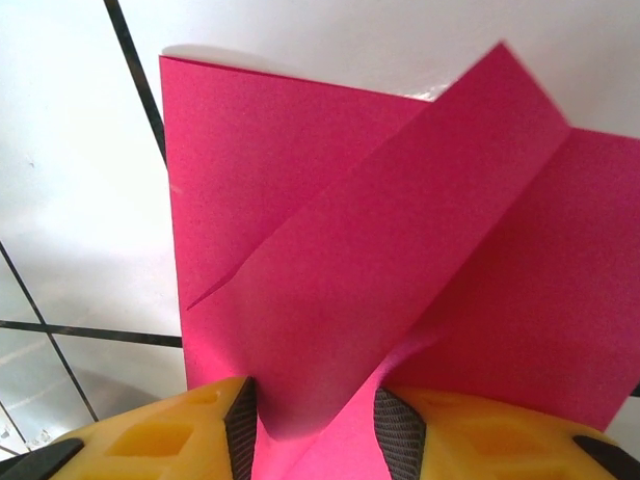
Measured from the camera, the surface at <575, 379> is 6.8 cm away.
The surface at <395, 233> and the surface at <177, 366> sit about 8.6 cm from each other.
Measured from the camera, the surface at <177, 366> sits behind the surface at <538, 284> by 5.8 cm.
From the viewpoint, the surface at <58, 353> is farther than the surface at <471, 421> by approximately 9.1 cm.
In camera coordinates, the surface at <103, 195> has a depth of 10.5 cm.
The surface at <395, 233> has a depth from the camera of 7.0 cm.
The real-world distance between the surface at <58, 353> and the surface at <575, 379> is approximately 17.4 cm.
